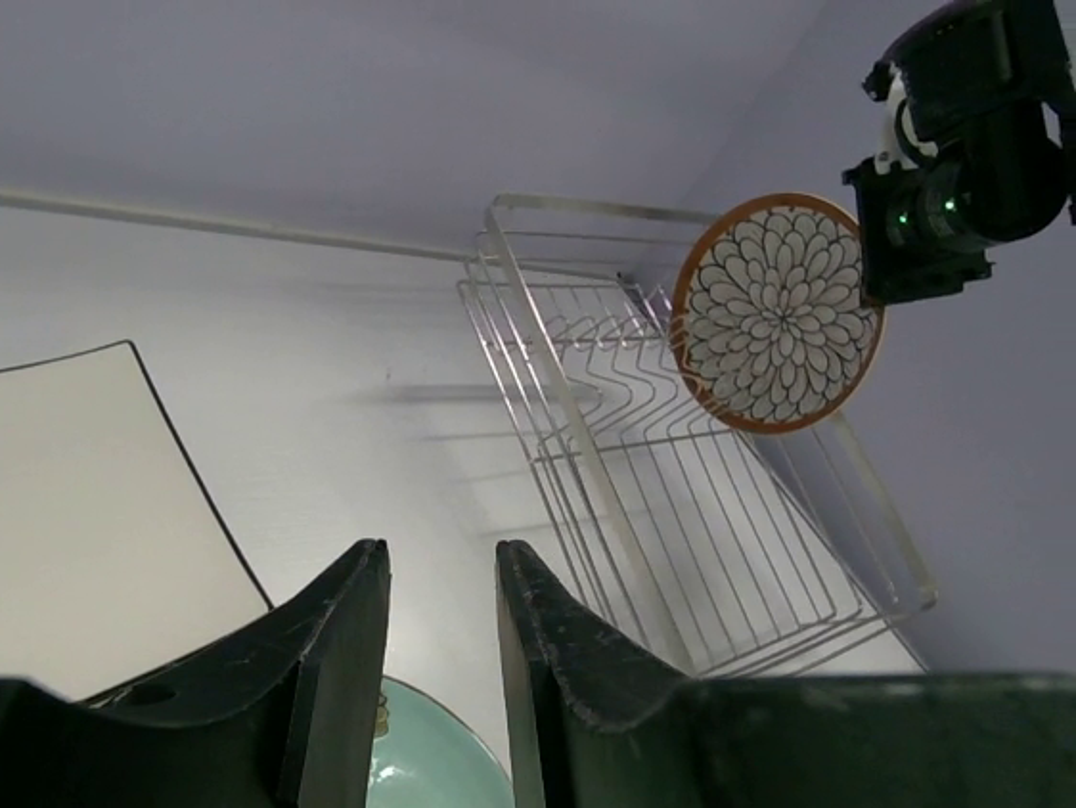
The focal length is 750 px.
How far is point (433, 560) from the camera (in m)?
0.56
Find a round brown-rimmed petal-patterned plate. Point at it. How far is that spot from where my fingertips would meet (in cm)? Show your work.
Where the fingertips would meet: pixel (439, 552), depth ≈ 14.9 cm
Round brown-rimmed petal-patterned plate: pixel (776, 334), depth ≈ 62.8 cm
Ahead = object depth − fingertip depth = 62.8 − 14.9 = 47.9 cm
Right of the fingertips ≈ 26.5 cm
Down from the fingertips ≈ -13.1 cm
Straight-line distance = √(ahead² + right² + down²) = √(47.9² + 26.5² + (-13.1)²) = 56.3 cm
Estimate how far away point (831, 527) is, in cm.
86.5
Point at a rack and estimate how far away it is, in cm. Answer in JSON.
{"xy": [741, 554], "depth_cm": 74.5}
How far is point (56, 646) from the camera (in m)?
0.36
